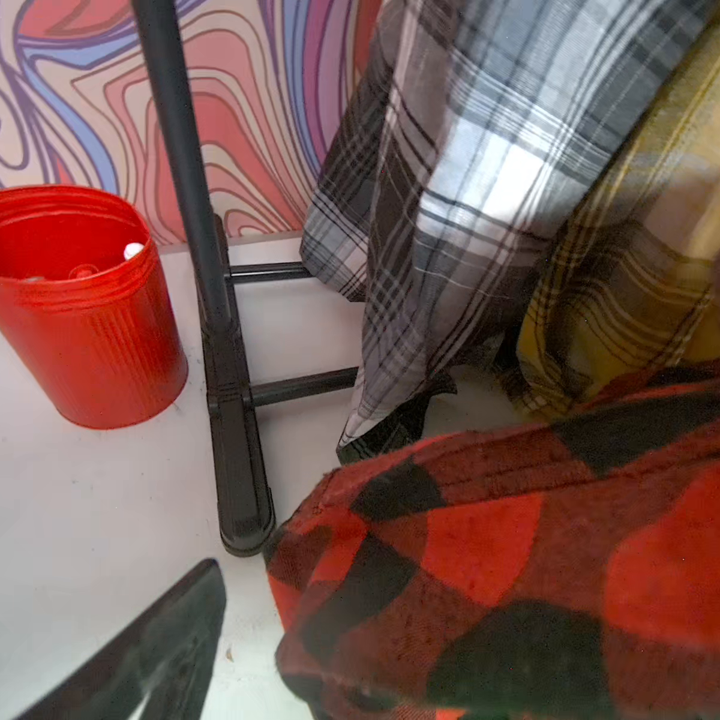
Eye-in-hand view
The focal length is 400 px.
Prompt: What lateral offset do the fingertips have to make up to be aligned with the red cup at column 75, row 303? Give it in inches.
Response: Something like 8.6in to the left.

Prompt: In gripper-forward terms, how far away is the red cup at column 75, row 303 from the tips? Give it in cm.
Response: About 18.0cm.

